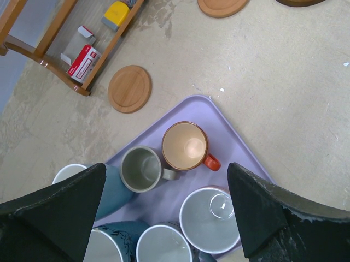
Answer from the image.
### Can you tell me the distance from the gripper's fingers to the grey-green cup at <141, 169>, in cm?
About 20.8 cm.

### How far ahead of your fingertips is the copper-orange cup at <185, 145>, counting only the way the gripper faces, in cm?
About 12.4 cm.

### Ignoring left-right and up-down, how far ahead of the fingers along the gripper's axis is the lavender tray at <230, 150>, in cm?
About 10.9 cm.

